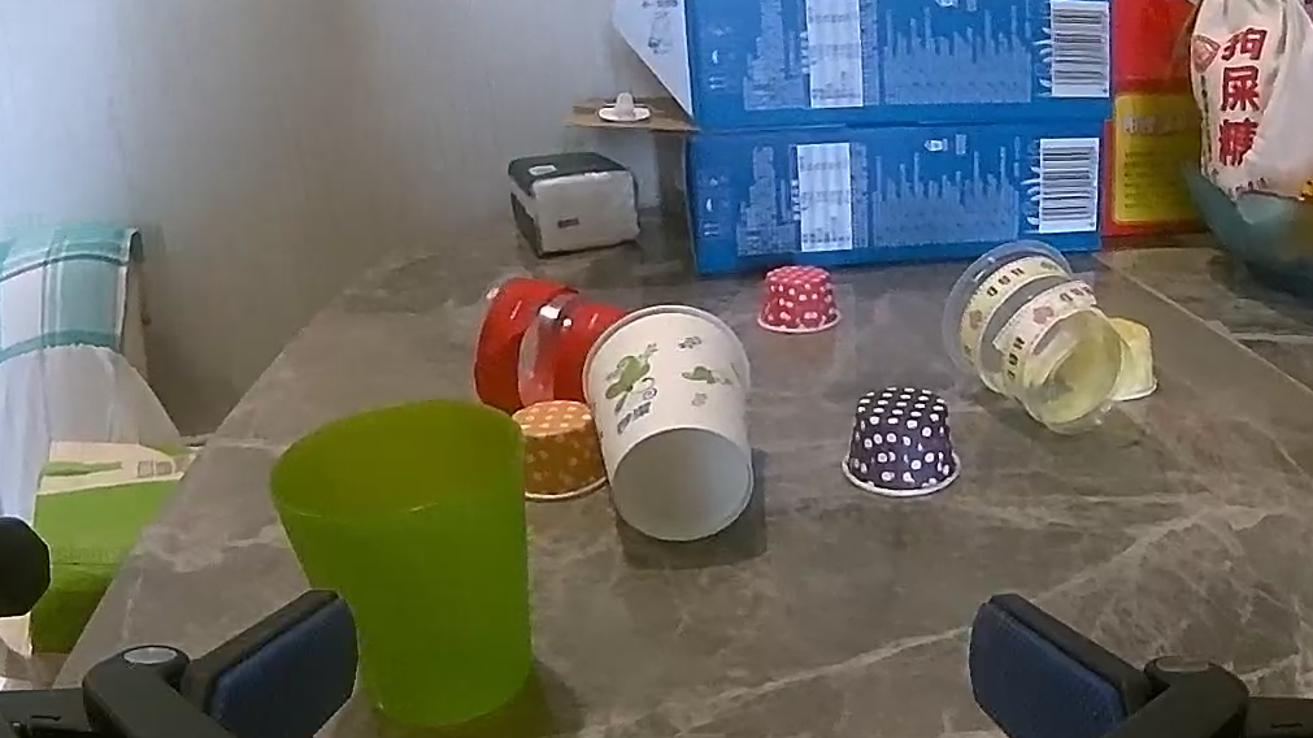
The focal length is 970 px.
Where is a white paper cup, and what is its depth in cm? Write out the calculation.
Pixel: (665, 381)
Endpoints: (602, 442), (746, 406)
Span in pixels = √((746 - 602)² + (442 - 406)²) = 148 px
True span ≈ 5.5 cm
Distance = focal length × true span / span in pixels = 970 × 5.5 / 148 = 36.0 cm
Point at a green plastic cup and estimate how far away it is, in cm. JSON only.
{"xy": [442, 511], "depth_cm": 24.0}
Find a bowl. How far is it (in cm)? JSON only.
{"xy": [1300, 247], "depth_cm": 50.2}
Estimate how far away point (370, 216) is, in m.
0.91
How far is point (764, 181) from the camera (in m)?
0.65
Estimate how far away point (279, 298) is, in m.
0.93
